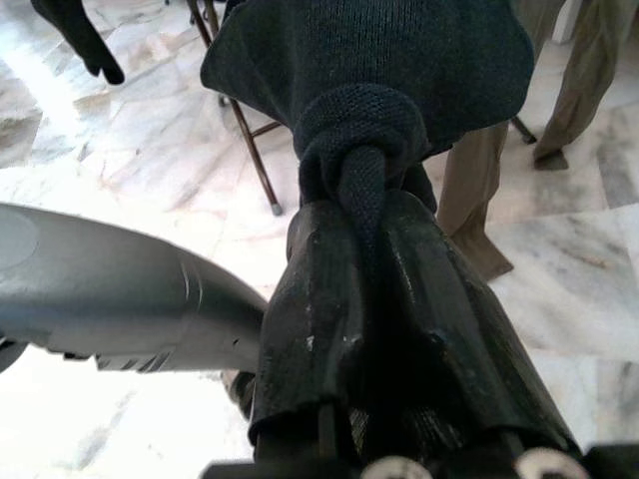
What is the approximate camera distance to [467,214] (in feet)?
2.53

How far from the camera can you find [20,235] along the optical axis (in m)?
0.23

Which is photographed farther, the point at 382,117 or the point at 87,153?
the point at 87,153

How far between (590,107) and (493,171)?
238 millimetres

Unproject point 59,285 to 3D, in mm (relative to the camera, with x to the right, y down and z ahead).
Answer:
(-149, 28, 232)

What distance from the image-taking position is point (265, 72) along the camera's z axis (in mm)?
121

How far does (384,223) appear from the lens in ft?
0.23

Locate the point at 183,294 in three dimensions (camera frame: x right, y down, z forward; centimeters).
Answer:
(-9.7, 4.1, 29.0)

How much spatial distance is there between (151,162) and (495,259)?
1.06m

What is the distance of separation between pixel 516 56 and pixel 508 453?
97mm

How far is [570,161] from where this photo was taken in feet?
2.99

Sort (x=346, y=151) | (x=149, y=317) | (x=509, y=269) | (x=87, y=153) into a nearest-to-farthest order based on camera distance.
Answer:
(x=346, y=151) < (x=149, y=317) < (x=509, y=269) < (x=87, y=153)

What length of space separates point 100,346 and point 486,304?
26.8 cm

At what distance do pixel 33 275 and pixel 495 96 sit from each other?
9.59 inches

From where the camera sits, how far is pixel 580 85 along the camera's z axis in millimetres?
723

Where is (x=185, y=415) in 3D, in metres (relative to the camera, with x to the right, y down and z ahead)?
(-0.254, 0.339, 0.769)

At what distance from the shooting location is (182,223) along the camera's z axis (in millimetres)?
1099

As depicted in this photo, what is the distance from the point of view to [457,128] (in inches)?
4.35

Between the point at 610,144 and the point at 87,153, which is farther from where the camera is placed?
the point at 87,153

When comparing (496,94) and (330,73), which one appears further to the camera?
(496,94)

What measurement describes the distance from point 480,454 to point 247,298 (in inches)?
12.19

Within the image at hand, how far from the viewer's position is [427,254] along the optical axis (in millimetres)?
63

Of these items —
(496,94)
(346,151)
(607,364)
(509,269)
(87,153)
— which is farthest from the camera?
(87,153)
